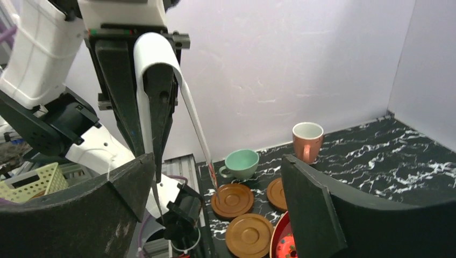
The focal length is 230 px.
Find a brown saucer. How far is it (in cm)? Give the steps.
Pixel: (235, 205)
Opposite edges: (212, 208), (251, 192)
Apparent span = sqrt((251 - 212)^2 + (208 - 192)^2) = 42 px
Real span: about 10.7 cm
Distance = focal length * real span / apparent span = 230 * 10.7 / 42 = 58.6 cm
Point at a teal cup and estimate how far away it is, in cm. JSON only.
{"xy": [236, 164], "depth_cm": 67.6}
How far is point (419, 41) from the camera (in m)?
0.70
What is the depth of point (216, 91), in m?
0.68
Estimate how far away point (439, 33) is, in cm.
64.3
